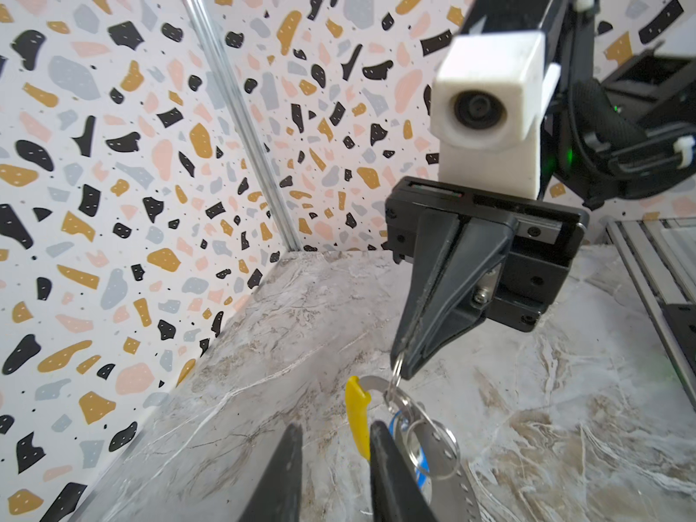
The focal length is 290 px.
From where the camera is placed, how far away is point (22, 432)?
362 millimetres

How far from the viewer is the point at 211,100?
2.138 ft

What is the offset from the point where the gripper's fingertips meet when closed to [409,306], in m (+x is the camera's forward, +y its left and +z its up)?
(0.050, -0.035, 0.035)

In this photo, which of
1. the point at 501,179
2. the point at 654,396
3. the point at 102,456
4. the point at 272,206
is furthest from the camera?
the point at 272,206

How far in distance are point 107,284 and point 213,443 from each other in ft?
0.979

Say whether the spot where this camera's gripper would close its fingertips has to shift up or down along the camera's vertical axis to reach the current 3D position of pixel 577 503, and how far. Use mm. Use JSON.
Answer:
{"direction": "down", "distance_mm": 164}

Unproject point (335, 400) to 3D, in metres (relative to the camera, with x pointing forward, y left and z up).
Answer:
(0.431, 0.020, -0.197)

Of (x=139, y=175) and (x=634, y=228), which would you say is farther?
(x=634, y=228)

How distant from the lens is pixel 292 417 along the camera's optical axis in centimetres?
42.4

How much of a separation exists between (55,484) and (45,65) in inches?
22.19

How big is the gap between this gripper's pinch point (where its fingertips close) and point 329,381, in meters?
0.390

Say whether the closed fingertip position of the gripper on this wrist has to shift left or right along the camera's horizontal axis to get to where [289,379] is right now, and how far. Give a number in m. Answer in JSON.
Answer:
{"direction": "left", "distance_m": 0.095}

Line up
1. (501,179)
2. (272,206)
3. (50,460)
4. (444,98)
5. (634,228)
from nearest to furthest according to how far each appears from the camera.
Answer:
1. (444,98)
2. (501,179)
3. (50,460)
4. (634,228)
5. (272,206)

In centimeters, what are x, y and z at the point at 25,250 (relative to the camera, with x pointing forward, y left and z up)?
(37.6, 44.1, 1.3)

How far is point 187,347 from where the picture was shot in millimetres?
586

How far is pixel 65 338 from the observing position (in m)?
0.409

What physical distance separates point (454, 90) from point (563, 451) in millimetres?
377

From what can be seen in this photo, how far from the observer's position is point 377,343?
495 millimetres

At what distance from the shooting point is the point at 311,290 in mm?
663

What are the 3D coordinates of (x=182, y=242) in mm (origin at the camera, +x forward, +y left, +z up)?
(584, 341, 34)

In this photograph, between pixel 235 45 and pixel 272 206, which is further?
pixel 272 206

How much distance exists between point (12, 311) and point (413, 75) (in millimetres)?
714

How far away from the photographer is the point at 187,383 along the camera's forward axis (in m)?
0.535

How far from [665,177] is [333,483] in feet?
1.299

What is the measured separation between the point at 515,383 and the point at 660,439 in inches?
5.19

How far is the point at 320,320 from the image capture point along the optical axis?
57.8 cm
